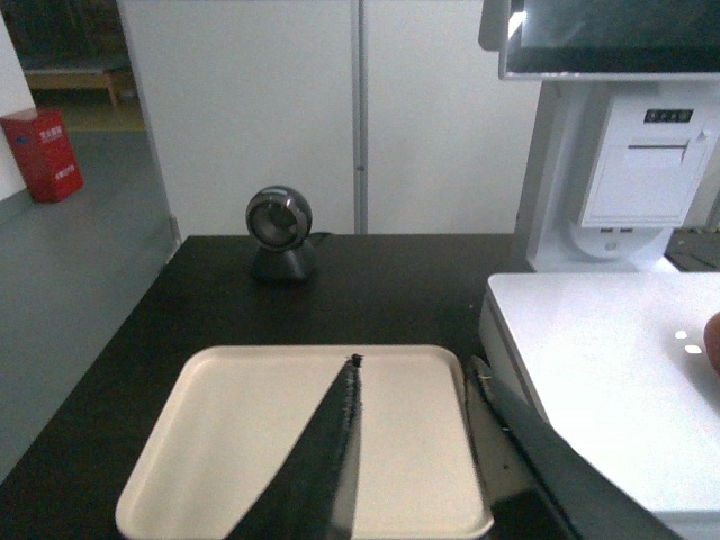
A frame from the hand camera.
| viewer distance to the beige tray at (249, 440) | 42.1cm. |
| pixel (219, 458) depth value | 40.3cm. |
| pixel (642, 90) → the beige tray at (249, 440) length | 51.2cm. |
| 3D distance between pixel (234, 423) and pixel (219, 458) | 4.0cm. |
| pixel (548, 483) depth from viewpoint | 6.5cm. |
